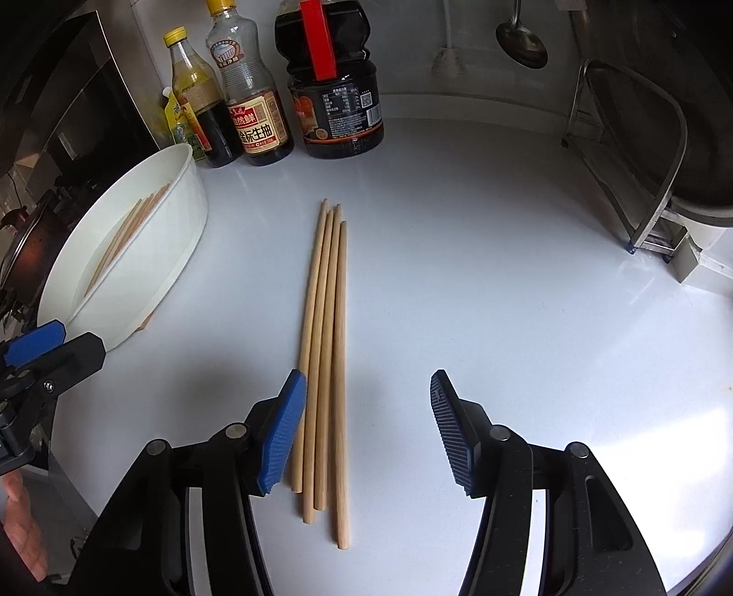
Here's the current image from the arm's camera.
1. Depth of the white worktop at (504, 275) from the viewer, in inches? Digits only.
7.5
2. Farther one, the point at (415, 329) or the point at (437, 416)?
point at (415, 329)
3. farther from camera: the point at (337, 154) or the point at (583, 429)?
point at (337, 154)
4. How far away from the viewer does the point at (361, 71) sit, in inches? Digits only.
8.3
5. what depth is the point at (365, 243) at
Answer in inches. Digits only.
8.7
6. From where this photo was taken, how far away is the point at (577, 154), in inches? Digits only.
9.7
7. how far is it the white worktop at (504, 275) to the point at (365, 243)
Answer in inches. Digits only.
4.4
